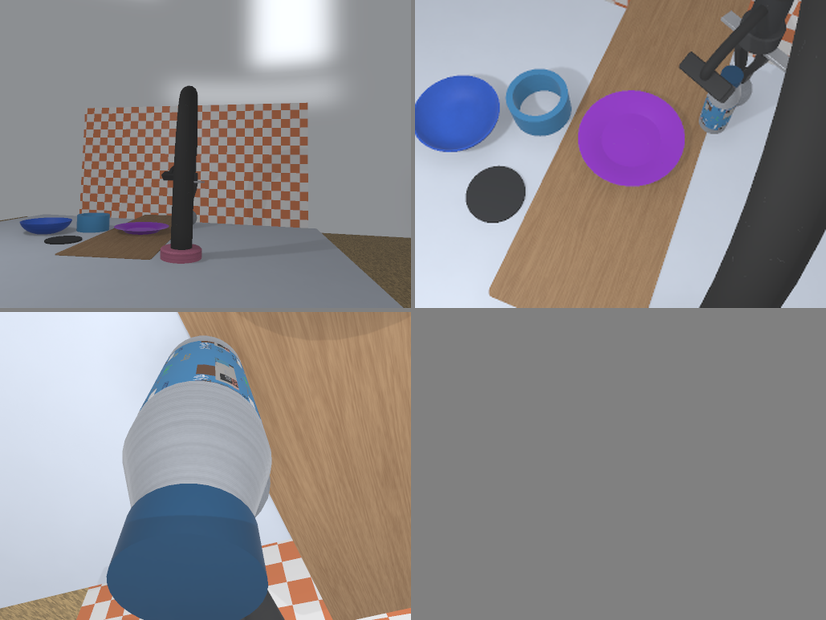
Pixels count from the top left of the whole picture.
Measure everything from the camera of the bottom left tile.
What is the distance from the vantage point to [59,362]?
6.29 inches

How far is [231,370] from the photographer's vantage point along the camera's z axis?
10.4 cm

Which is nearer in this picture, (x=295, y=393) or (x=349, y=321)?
(x=349, y=321)

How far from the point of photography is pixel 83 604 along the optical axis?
2.061 feet

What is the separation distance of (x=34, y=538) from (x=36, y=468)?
0.079m

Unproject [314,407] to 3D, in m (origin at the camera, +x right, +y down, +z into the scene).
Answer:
(0.067, -0.036, 0.171)

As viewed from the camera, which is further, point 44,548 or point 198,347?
point 44,548

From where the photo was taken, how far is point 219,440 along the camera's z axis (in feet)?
0.215

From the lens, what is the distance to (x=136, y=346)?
155 millimetres

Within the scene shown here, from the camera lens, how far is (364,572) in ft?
0.852

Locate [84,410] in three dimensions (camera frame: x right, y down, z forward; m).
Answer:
(-0.076, -0.035, 0.176)

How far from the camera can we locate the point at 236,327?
0.147 m

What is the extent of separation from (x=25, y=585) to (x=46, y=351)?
0.245m

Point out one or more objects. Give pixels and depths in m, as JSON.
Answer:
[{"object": "bottle", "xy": [193, 525], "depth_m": 0.046}]

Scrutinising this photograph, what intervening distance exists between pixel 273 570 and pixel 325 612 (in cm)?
11.1

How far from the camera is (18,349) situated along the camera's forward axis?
0.156m

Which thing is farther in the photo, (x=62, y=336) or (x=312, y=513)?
(x=312, y=513)

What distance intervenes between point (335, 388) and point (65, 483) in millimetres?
196
